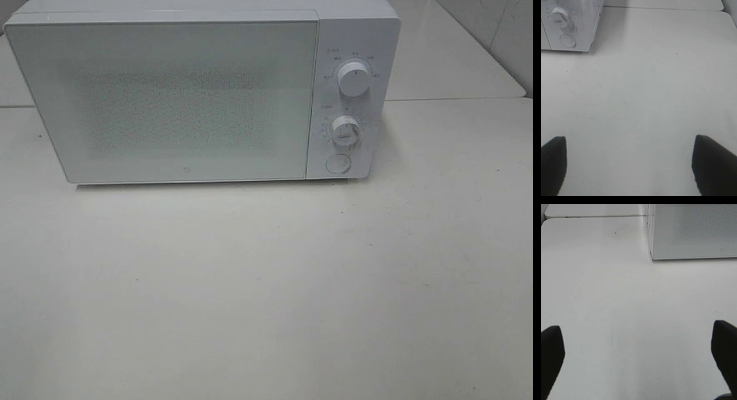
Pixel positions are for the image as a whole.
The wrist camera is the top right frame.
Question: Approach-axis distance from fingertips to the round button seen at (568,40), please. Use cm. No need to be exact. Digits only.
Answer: 41

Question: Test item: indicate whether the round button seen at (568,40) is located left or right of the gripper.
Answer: left

